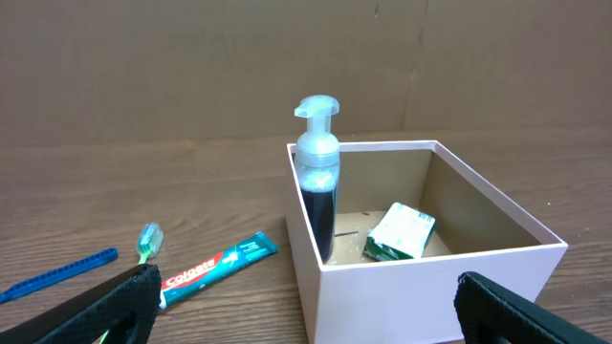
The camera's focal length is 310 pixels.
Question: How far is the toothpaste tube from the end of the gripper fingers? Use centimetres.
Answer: 24.6 cm

